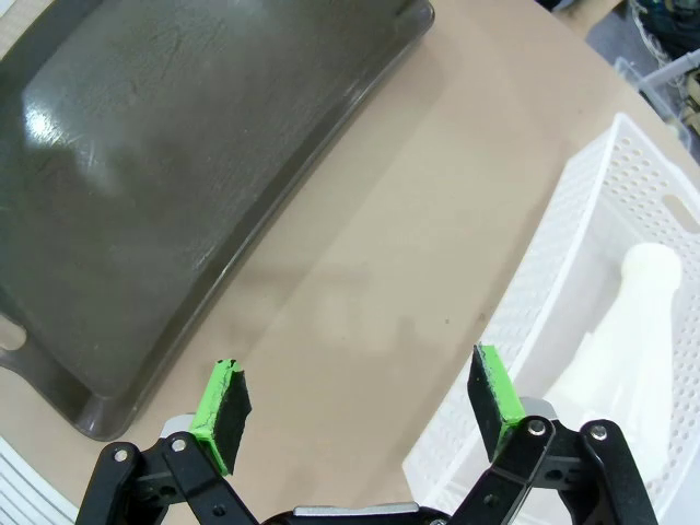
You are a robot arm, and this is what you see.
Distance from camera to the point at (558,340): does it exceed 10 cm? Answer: Yes.
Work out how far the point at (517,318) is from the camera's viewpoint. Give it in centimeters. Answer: The point at (517,318) sits about 22.4 cm away.
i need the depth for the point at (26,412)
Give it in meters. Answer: About 0.211 m from the camera.
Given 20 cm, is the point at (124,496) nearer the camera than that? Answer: Yes.
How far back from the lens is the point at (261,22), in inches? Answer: Depth: 10.1 in.
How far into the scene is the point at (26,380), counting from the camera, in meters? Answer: Looks like 0.193 m.
